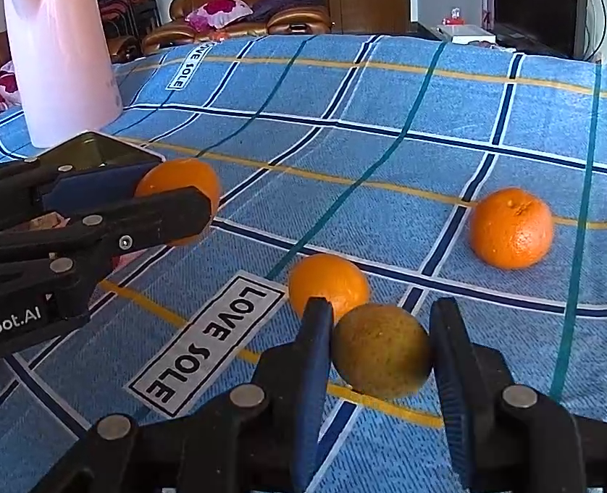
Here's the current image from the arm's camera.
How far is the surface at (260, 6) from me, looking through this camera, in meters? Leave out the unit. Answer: 3.237
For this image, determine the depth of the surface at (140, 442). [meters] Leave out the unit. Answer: 0.074
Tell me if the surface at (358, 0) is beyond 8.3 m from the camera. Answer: no
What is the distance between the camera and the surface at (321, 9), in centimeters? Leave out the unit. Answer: 318.4
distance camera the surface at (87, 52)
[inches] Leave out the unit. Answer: 18.0
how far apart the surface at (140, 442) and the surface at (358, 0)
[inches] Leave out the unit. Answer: 180.9
